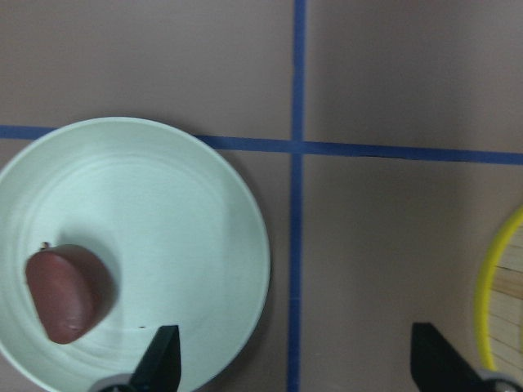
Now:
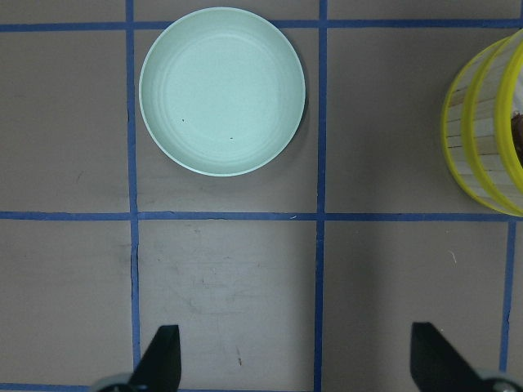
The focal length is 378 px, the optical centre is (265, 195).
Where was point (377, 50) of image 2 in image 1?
[379, 189]
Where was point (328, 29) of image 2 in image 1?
[304, 156]
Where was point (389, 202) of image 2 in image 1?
out of view
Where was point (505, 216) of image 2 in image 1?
out of view
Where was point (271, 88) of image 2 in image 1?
[213, 245]
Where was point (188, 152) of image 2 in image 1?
[64, 353]
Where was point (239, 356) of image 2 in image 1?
out of view
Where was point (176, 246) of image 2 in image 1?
out of view
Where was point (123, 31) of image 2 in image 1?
out of view
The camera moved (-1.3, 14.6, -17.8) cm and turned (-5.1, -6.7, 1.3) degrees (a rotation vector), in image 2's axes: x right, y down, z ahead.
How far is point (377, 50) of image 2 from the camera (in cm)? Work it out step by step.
Same point in image 1: (379, 189)
Lens distortion: small
Without the rotation = (379, 189) rotated by (5.1, 6.7, -1.3) degrees = (430, 151)
Parallax in y = 151 - 50 = 101 px
Pixels from centre = 151 - 195 = -44 px
Depth = (focal length × move down - pixels from centre × move ahead) / parallax = (378 × 14.6 - (-44) × (-17.8)) / 101 = (5518.8 - 783.2) / 101 = 4735.6 / 101 = 46.9 cm
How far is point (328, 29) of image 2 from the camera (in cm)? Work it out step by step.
Same point in image 1: (304, 156)
Lens distortion: small
Without the rotation = (304, 156) rotated by (5.1, 6.7, -1.3) degrees = (349, 119)
Parallax in y = 119 - 29 = 90 px
Pixels from centre = 119 - 195 = -76 px
Depth = (focal length × move down - pixels from centre × move ahead) / parallax = (378 × 14.6 - (-76) × (-17.8)) / 90 = (5518.8 - 1352.8) / 90 = 4166 / 90 = 46.3 cm
